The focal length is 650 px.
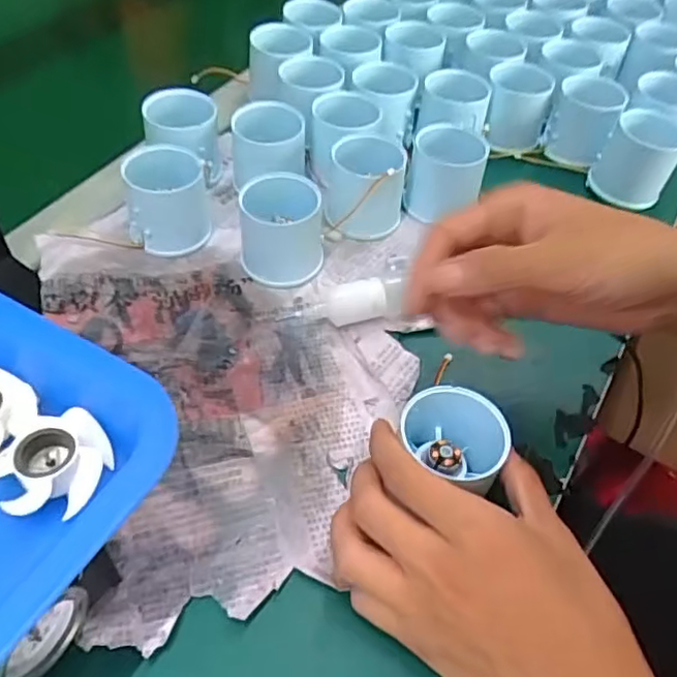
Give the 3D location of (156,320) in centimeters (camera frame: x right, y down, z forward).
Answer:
(-11.0, -1.0, 39.0)

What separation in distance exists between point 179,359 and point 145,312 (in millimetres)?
44

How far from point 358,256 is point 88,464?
0.829 ft

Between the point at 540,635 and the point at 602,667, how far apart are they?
2.9cm

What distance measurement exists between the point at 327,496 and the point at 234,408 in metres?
0.071

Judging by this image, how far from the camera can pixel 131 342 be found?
1.232ft

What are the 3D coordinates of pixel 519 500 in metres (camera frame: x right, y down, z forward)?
(0.084, 0.075, 0.298)

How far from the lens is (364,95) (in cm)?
48.9

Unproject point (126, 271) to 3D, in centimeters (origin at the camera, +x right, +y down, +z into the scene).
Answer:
(-13.6, -4.3, 41.4)

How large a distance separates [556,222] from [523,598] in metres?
0.162

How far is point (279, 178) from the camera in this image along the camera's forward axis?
0.419 m

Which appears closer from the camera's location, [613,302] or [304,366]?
[613,302]

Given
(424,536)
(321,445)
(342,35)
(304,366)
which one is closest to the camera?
(424,536)

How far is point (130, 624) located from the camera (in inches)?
10.93

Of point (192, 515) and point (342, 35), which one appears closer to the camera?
point (192, 515)

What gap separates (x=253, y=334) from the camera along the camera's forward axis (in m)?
0.394

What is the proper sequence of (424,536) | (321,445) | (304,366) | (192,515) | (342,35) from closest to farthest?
(424,536) < (192,515) < (321,445) < (304,366) < (342,35)

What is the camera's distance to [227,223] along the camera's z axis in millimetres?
464

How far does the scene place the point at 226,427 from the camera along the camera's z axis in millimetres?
343

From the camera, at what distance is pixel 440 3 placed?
60.2cm

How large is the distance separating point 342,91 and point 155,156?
156 millimetres

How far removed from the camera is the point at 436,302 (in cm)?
29.3
